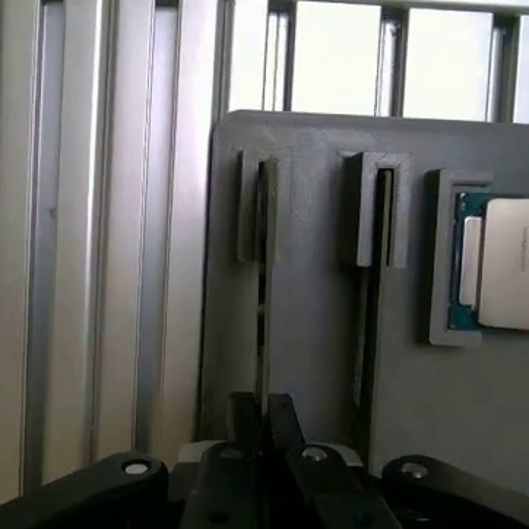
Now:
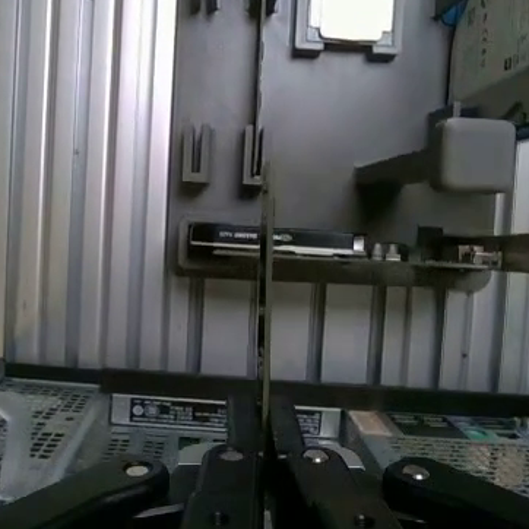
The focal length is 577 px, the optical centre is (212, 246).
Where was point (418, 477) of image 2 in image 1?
on the gripper
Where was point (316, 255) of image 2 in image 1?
out of view
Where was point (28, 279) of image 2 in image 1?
out of view
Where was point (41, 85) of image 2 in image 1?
out of view
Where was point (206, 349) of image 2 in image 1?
out of view
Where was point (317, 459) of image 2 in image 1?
on the gripper
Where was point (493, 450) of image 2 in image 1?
out of view
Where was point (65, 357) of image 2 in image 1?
out of view
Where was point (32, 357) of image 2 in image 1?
out of view
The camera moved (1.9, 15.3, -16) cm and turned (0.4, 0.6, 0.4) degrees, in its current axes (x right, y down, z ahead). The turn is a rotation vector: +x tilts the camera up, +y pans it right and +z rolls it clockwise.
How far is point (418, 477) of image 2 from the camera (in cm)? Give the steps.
Same point in image 1: it moves with the camera, so can't triangulate
Estimated depth ≈ 9.9 cm
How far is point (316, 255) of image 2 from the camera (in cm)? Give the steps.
Same point in image 1: out of view, so can't triangulate
Estimated depth ≈ 29.2 cm
